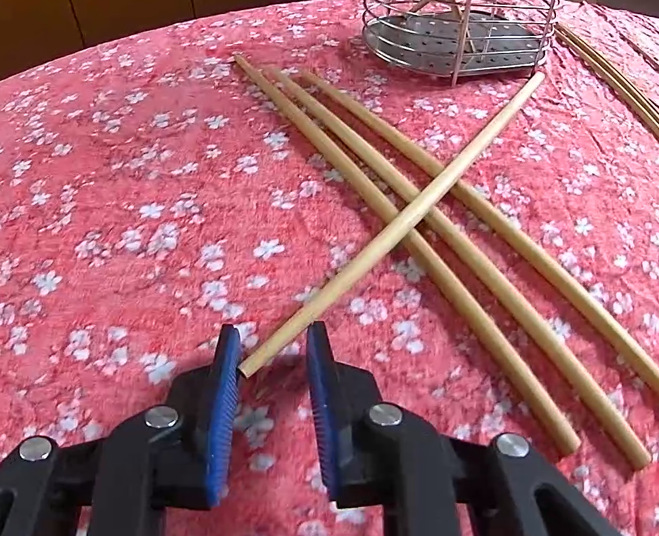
Determine whether point [167, 7] is located at a distance greater than 30in from the camera. (Y/N)

Y.

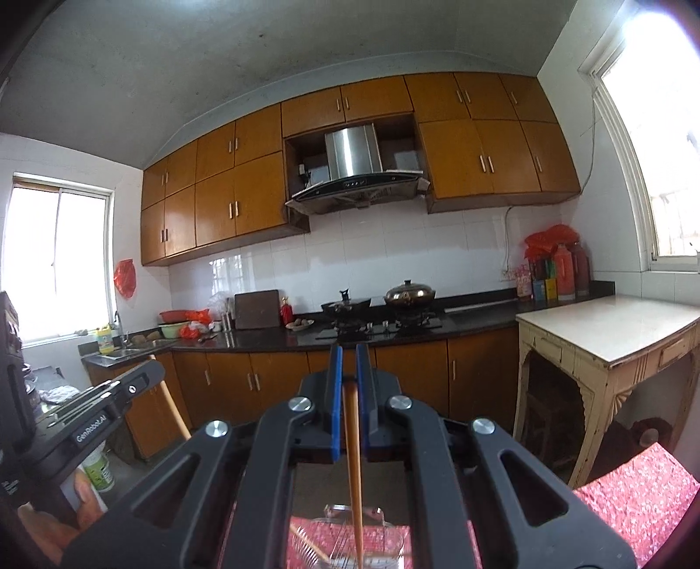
Determine whether point [279, 140] is located at a distance greater than 200in from the camera. (Y/N)

N.

